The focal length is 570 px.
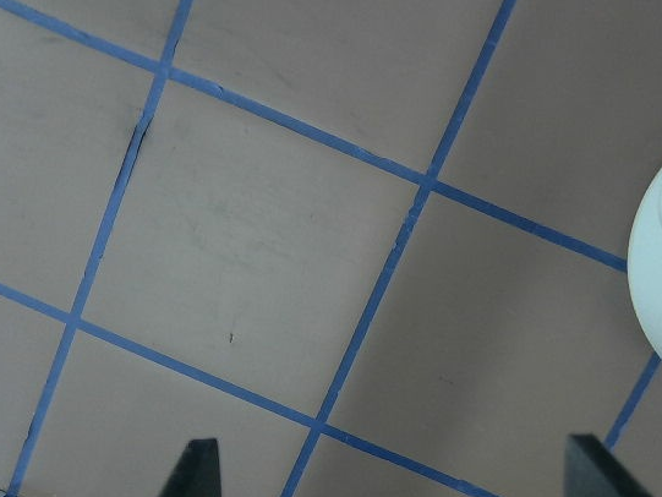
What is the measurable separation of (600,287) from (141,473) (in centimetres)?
44.6

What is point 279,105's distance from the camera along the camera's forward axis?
0.47 m

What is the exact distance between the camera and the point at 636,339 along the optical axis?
476 mm

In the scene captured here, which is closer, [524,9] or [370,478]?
[524,9]

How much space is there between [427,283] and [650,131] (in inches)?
8.55

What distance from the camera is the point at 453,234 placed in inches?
18.72

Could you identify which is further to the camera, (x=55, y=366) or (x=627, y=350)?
(x=55, y=366)

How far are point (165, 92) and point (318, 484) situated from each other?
14.68 inches

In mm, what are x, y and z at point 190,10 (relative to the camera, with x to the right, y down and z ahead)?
(-116, -196, 466)

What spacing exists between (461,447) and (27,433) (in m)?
0.40

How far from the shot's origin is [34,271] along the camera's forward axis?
0.51m

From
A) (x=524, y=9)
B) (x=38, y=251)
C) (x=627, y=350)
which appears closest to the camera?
(x=524, y=9)

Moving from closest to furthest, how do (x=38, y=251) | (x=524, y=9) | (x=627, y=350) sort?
(x=524, y=9), (x=627, y=350), (x=38, y=251)

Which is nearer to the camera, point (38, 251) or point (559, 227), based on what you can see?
point (559, 227)

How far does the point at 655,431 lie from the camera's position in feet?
1.60

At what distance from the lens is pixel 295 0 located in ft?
1.50

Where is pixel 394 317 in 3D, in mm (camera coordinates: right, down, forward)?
(55, 60, 491)

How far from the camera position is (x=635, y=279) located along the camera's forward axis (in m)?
0.43

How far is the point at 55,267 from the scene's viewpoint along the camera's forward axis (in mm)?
512

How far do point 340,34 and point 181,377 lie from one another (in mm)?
329

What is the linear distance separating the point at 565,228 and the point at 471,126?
4.55 inches

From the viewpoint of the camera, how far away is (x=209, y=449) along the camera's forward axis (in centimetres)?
14.1

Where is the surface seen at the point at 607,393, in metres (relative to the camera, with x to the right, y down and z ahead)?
(0.240, 0.126, 0.485)
